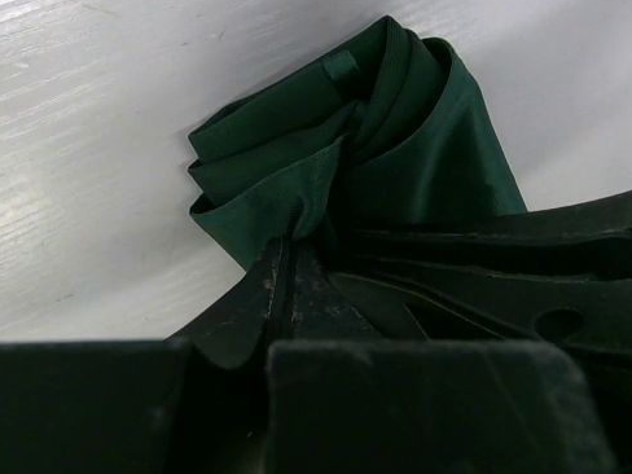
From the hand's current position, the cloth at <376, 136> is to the right.
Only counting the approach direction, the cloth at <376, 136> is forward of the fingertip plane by 2.2 cm.
